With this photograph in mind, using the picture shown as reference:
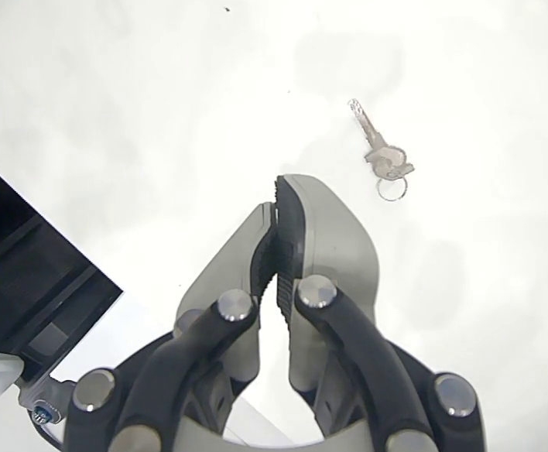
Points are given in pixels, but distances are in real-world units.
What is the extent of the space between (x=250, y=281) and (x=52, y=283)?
2.467ft

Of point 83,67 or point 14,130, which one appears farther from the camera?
point 14,130

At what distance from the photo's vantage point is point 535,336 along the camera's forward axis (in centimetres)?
27.8

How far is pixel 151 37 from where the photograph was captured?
0.254 m

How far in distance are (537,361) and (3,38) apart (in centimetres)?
49.1

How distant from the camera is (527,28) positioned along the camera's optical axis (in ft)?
0.681

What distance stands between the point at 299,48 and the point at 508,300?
0.241 meters

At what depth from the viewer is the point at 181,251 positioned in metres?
0.311

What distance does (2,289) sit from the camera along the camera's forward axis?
67.9 cm

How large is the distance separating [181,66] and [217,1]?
0.051m

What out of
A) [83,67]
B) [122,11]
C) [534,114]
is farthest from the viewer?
[83,67]

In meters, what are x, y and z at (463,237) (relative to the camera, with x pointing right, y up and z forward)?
(0.136, -0.009, 0.263)

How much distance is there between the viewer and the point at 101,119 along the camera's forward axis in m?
0.283

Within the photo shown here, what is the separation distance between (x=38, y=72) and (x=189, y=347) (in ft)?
0.980

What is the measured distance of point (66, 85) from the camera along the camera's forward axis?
27.9 cm

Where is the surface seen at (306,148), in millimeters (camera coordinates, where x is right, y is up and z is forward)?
(22, 55, 262)

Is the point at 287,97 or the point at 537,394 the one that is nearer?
the point at 287,97

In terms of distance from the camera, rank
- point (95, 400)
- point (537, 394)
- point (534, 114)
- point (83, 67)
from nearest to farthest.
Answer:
point (95, 400)
point (534, 114)
point (83, 67)
point (537, 394)

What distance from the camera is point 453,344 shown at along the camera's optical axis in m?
0.294

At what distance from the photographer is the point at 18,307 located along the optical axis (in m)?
0.680

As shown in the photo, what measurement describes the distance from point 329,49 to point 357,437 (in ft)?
0.756

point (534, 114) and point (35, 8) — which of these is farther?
point (35, 8)

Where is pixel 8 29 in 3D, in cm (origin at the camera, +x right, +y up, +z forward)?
(-20.5, 15.0, 27.0)
